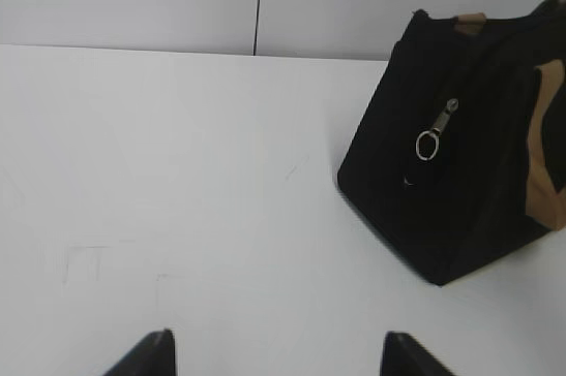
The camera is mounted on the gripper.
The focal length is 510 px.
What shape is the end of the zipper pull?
A round ring

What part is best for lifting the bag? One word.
Strap

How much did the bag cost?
Can't tell from the photo

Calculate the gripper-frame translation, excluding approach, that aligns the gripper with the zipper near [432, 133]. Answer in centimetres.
11.3 centimetres right and 1.1 centimetres up

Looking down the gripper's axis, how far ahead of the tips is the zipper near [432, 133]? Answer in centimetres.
27.1 centimetres

